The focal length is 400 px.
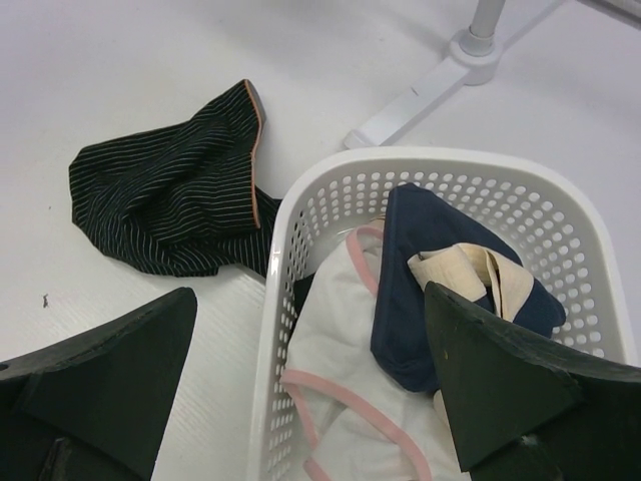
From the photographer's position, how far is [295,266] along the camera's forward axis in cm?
31.2

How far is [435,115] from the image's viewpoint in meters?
0.420

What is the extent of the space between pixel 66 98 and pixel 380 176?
35.9 centimetres

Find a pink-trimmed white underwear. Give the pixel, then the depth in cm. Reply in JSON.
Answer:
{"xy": [341, 341], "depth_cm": 24.1}

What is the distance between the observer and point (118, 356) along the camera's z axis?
0.305 ft

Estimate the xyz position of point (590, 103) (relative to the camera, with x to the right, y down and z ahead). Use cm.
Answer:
(29.3, -15.3, 42.8)

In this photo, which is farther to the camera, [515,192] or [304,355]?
[515,192]

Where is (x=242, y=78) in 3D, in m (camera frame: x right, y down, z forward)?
(-0.088, -0.182, 0.437)

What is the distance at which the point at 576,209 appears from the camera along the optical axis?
294 millimetres

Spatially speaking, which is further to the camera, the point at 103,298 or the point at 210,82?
the point at 210,82

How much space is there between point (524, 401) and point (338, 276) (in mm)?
180

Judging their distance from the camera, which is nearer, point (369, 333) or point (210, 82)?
point (369, 333)

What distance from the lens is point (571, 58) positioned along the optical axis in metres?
0.449

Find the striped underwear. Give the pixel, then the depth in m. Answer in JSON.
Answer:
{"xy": [170, 200], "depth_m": 0.332}

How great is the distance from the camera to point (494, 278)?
258mm

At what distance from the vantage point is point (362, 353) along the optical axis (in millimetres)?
238

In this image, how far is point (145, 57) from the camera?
44.7 centimetres

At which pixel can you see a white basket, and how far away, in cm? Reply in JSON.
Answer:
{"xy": [290, 230], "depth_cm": 29.3}

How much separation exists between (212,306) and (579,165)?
1.276 ft

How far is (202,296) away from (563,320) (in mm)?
291
